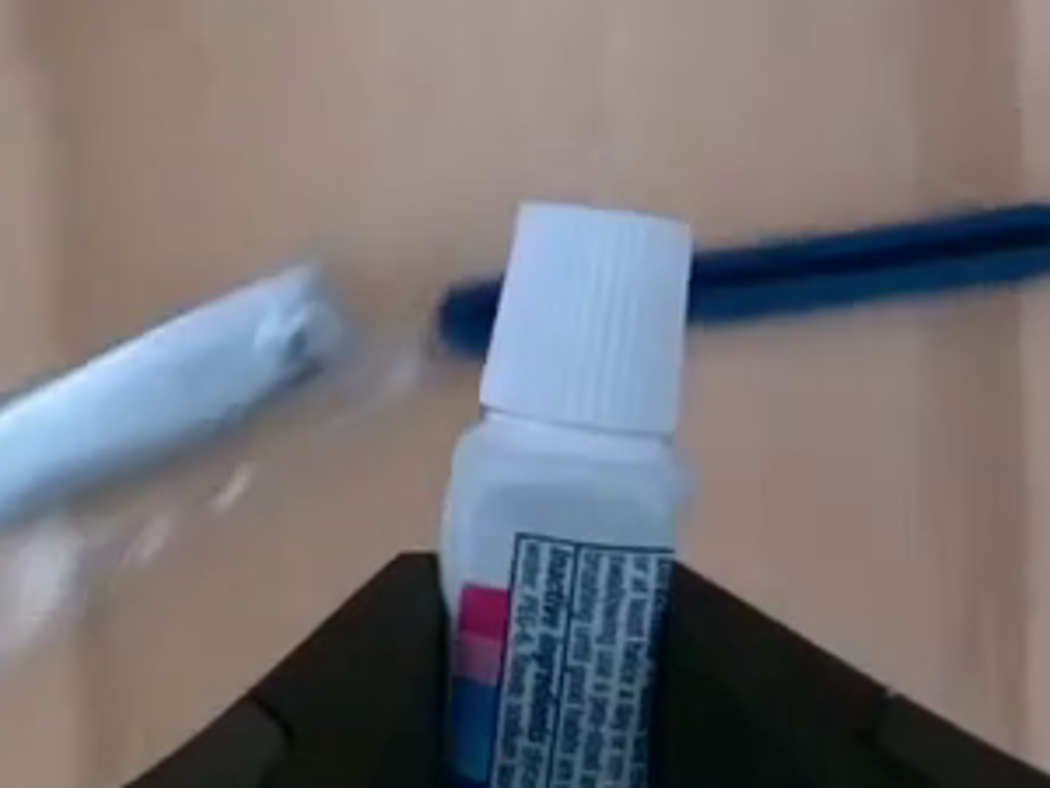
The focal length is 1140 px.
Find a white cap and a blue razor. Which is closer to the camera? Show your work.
White cap: at (589, 320), depth ≈ 9.2 cm
Blue razor: at (1009, 246), depth ≈ 15.4 cm
Comparison: 9.2 < 15.4
Closer: white cap
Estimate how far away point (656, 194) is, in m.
0.161
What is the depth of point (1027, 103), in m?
0.158
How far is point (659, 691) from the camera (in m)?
0.089
